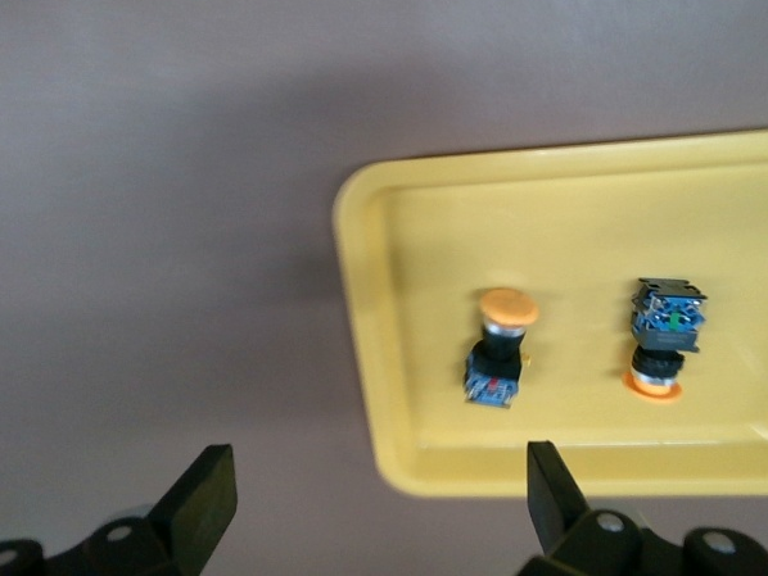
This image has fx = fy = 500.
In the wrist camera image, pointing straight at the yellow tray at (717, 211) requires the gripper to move up.
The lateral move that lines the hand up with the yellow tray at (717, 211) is 20 cm right.
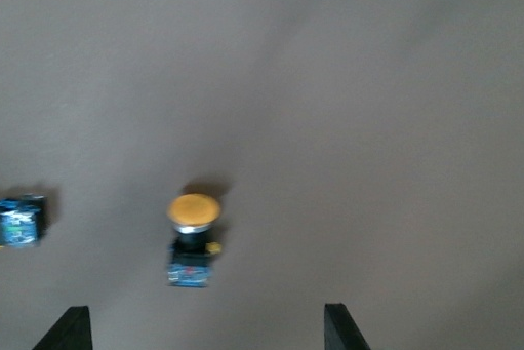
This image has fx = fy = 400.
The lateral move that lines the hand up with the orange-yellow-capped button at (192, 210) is 2 cm left.
